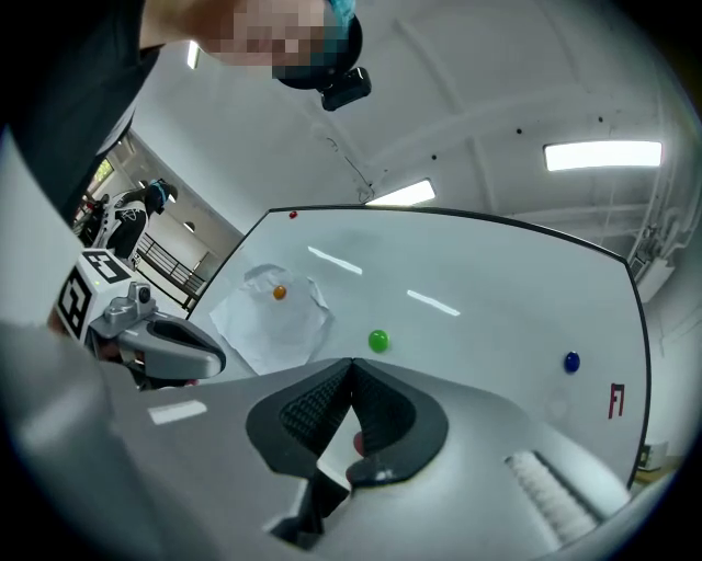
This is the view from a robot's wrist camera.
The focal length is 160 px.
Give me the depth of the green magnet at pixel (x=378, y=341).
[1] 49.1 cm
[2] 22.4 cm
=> 2
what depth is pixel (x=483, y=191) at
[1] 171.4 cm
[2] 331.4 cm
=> 1
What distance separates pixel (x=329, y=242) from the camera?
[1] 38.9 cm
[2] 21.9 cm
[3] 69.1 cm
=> 1
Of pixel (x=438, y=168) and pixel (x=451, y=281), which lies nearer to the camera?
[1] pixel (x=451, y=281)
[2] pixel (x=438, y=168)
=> 1
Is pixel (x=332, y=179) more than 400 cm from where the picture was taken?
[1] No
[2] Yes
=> 1
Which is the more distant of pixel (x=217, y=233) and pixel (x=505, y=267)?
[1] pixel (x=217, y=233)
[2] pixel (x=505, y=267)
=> 1
